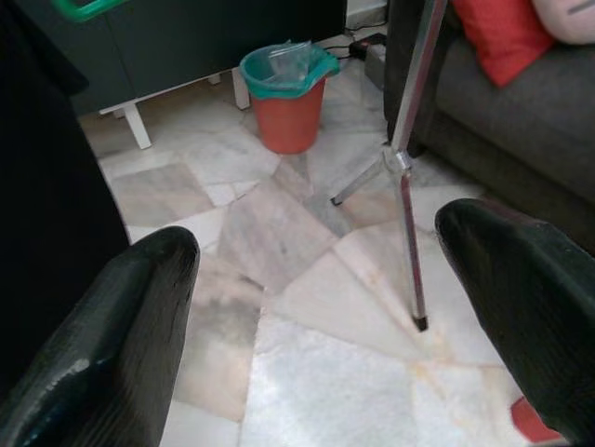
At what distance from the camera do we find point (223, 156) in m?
1.212

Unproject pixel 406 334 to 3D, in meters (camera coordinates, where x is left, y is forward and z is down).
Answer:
(-0.238, 0.805, 0.246)

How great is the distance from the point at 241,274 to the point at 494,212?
2.818 ft

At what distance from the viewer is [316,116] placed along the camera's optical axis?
1.149 metres

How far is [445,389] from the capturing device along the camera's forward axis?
0.731m

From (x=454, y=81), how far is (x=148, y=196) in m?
0.878

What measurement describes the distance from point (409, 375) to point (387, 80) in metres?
0.808

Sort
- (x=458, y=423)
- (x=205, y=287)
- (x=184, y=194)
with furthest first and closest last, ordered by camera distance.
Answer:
1. (x=184, y=194)
2. (x=205, y=287)
3. (x=458, y=423)

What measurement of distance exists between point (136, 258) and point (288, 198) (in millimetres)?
1007

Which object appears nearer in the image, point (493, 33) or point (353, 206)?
point (493, 33)

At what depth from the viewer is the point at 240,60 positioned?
1.162 metres

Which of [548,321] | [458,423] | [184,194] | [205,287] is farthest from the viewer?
[184,194]

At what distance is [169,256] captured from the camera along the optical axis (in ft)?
0.263

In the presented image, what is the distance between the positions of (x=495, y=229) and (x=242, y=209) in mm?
996

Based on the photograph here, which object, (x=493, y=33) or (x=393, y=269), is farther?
(x=393, y=269)

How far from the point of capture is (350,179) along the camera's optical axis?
1125 mm

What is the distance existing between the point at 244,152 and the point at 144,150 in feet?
1.098

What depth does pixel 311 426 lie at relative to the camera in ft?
2.271

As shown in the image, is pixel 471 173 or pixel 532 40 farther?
pixel 471 173

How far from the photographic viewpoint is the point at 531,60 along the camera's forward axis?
2.427 feet

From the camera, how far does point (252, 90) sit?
3.432 feet

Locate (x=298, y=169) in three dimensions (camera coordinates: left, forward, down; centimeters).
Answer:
(-0.8, 115.9, -15.6)

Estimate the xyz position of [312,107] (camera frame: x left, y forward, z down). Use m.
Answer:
(-0.048, 1.094, -0.330)
